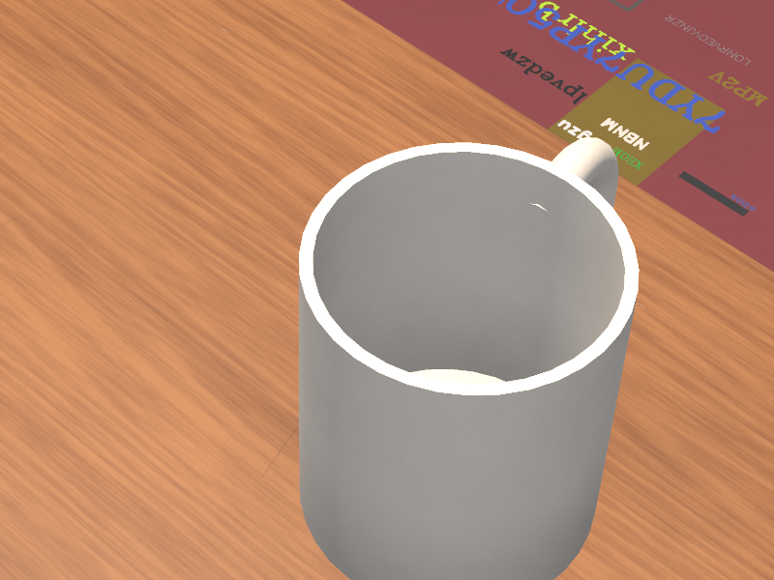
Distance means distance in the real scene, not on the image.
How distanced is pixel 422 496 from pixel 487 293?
0.071 m

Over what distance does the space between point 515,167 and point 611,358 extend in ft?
0.183

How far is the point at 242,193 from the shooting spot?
1.823 feet

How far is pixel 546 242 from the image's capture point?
0.465 m

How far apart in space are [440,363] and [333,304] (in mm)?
53

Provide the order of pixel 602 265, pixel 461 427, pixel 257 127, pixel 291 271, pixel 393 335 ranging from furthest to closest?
pixel 257 127 > pixel 291 271 > pixel 393 335 > pixel 602 265 > pixel 461 427

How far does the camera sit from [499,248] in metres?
0.474

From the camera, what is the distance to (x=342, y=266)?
461 millimetres

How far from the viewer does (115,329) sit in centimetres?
52.2

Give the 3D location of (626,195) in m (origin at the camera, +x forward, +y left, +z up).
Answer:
(0.560, -0.068, 0.027)

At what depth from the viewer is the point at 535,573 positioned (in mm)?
465

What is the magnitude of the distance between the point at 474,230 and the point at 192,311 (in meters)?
0.093

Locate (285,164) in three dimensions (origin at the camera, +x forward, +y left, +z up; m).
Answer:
(0.564, 0.029, 0.036)

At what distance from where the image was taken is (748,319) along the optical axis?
53.1cm

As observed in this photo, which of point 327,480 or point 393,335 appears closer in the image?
point 327,480

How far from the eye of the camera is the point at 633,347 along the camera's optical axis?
1.717 feet

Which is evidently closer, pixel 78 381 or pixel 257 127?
pixel 78 381

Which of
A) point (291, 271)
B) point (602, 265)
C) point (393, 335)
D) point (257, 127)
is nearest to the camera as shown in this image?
point (602, 265)

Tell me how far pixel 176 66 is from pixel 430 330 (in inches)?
5.49

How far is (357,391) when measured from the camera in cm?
41.8

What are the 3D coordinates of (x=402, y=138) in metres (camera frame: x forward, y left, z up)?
(0.572, -0.005, 0.044)

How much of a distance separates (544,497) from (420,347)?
0.075 m
